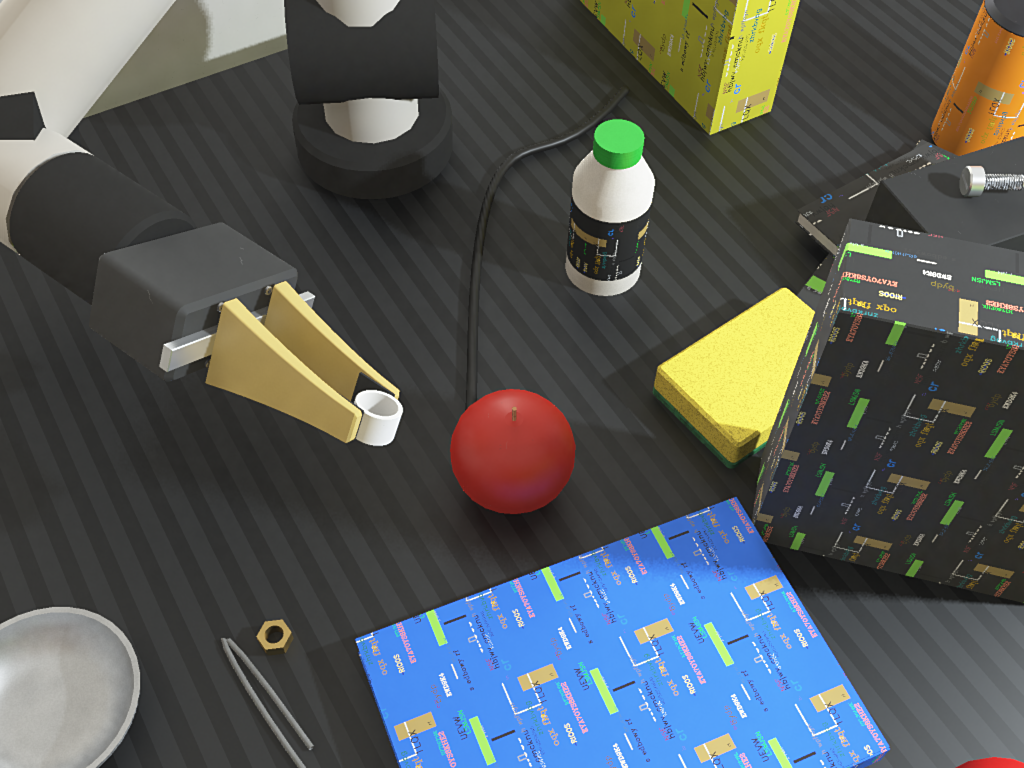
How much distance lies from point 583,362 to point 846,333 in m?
0.251

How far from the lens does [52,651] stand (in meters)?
0.598

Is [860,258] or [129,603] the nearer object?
[860,258]

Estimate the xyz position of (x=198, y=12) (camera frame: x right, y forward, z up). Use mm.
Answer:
(-257, 927, 304)

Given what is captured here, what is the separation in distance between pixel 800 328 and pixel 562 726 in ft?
0.972

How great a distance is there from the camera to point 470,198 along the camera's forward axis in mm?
812

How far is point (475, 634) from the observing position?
1.957ft

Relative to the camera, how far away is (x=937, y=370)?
0.501 metres

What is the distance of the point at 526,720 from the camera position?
1.870ft

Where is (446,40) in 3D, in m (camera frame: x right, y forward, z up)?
(-0.053, 0.917, 0.278)

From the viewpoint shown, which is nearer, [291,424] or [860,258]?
[860,258]

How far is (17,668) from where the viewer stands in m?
0.593

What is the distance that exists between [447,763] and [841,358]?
0.892 ft

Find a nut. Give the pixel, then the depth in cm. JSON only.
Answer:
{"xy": [271, 629], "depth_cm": 61.1}

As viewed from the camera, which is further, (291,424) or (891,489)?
(291,424)

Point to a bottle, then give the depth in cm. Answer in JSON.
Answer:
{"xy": [609, 211], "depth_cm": 69.6}

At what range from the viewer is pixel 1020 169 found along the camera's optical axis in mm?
727

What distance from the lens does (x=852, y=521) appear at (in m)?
0.612

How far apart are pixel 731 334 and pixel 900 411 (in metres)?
0.189
